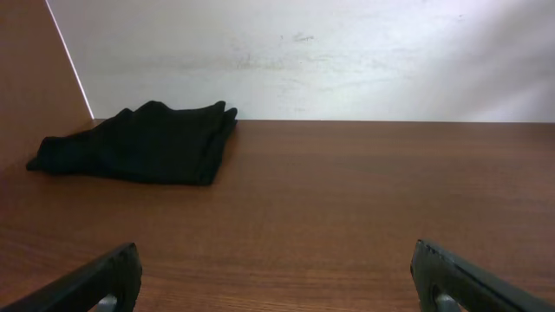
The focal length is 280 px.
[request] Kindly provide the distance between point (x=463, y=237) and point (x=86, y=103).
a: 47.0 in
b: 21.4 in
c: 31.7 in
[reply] c
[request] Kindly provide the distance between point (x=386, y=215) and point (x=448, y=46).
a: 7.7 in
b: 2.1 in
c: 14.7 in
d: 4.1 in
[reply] c
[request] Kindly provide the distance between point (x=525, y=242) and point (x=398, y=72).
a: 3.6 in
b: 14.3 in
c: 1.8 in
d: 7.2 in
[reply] b
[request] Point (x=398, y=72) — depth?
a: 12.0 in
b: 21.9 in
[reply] b
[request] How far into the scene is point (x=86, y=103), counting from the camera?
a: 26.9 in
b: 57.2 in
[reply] a
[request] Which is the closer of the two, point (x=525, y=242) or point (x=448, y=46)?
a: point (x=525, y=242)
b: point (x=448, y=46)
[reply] a
